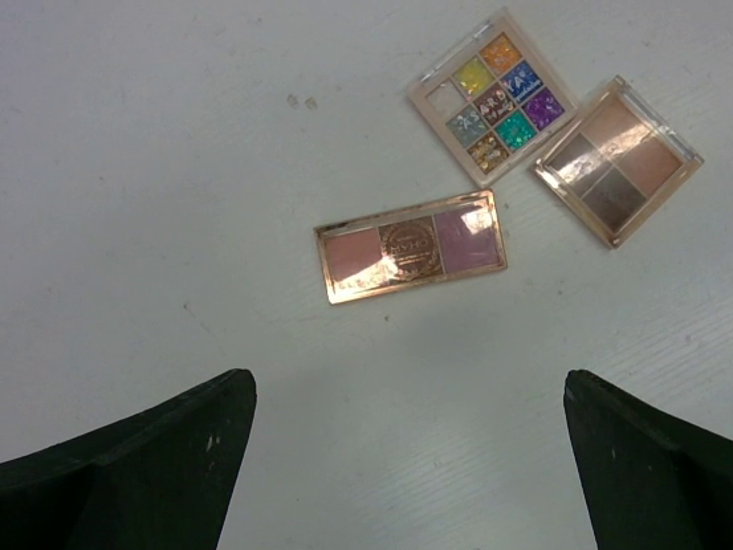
Input: The tan palette located at (617,162) is how far from the camera?
Output: 287 millimetres
Input: how wide would u say the tan palette located at (617,162) is
Output: 69 millimetres
